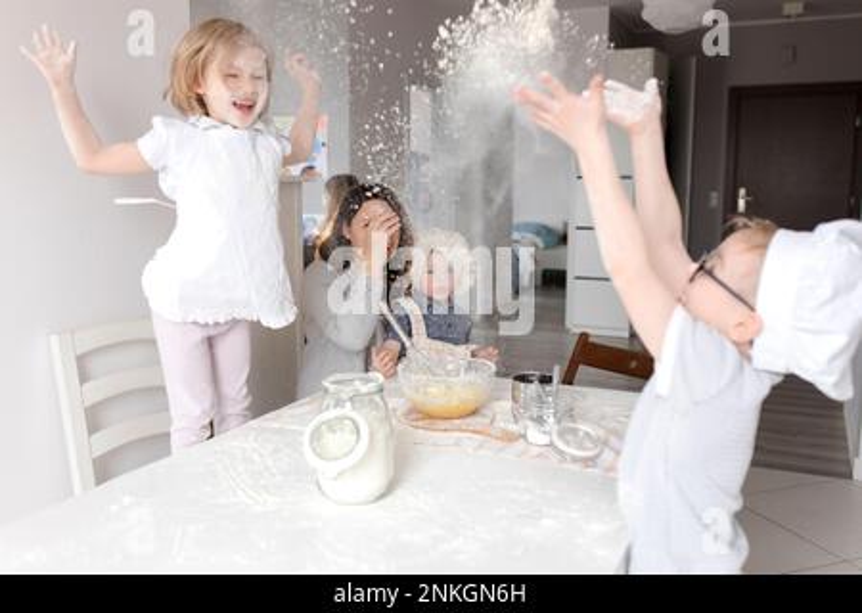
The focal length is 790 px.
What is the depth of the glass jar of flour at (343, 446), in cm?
80.4
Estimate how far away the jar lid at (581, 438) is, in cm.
98.7
